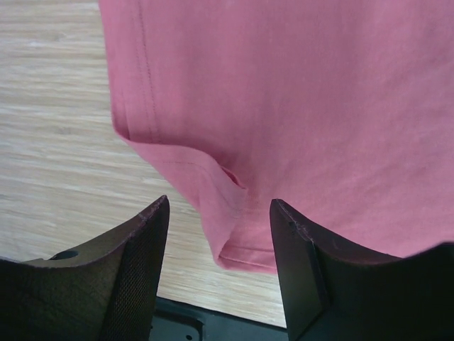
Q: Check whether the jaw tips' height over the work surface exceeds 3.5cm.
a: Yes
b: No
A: a
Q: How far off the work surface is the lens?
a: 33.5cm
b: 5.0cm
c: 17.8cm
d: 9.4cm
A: c
